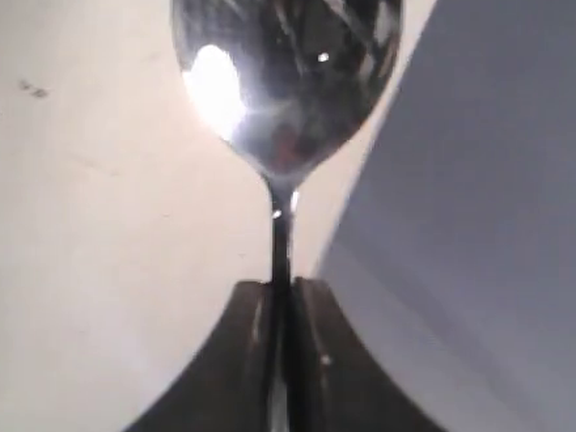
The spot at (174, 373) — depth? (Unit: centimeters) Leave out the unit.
55.8
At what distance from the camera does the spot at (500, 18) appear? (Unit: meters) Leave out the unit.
0.699
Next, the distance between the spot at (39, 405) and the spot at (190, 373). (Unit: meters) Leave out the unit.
0.387
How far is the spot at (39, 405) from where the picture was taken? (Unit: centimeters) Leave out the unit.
43.0
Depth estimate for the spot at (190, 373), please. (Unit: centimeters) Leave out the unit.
8.7
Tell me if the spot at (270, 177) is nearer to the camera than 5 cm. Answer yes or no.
No
